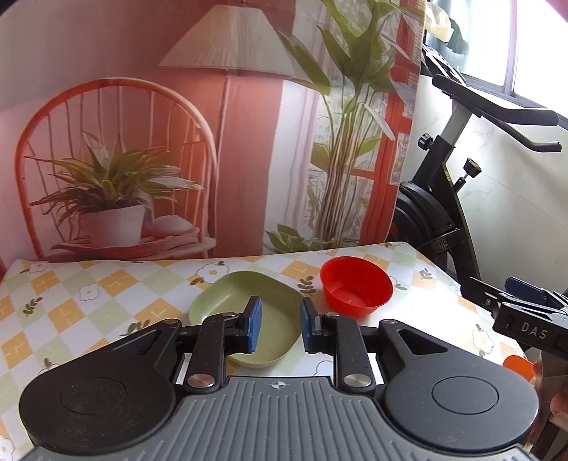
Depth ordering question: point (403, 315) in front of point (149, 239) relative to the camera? Yes
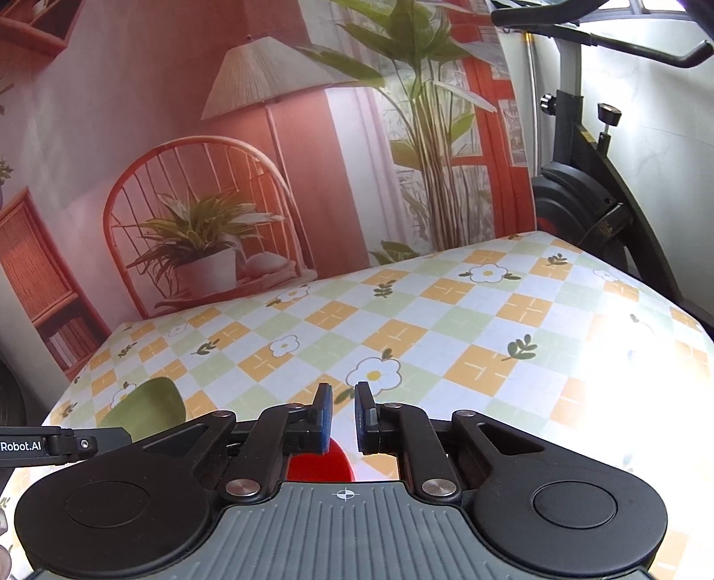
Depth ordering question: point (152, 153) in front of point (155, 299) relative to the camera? Yes
